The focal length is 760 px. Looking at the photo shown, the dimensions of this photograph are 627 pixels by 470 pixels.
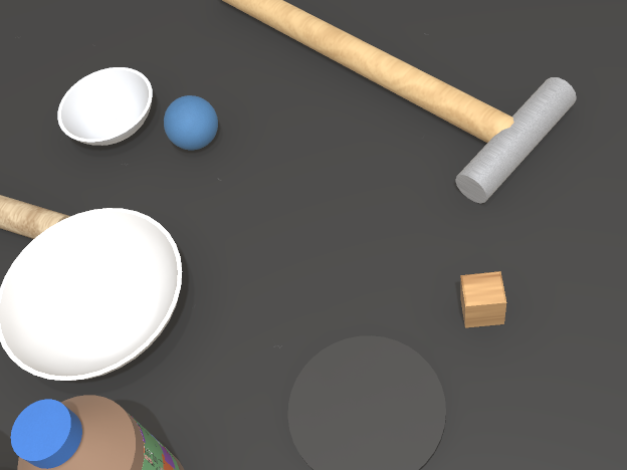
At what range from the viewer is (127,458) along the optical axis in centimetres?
38.3

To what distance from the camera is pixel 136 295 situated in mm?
543

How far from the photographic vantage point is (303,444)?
1.526 feet

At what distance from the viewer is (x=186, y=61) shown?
2.201ft

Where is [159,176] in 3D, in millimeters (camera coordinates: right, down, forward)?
(-123, -47, 605)

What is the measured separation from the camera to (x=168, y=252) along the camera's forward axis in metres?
0.532

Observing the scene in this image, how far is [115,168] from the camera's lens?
61.7cm

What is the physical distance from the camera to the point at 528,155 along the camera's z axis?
0.558 m

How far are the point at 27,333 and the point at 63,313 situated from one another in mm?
30

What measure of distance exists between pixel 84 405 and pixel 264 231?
0.208m

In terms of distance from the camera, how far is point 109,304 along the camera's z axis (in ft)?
1.780

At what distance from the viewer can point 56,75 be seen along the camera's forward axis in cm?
68.9

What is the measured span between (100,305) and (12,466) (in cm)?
12.0

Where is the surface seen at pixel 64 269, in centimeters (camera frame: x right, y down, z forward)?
(-18.3, 2.6, 55.6)

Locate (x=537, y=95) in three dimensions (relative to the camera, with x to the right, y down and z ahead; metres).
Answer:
(0.163, -0.101, 0.555)
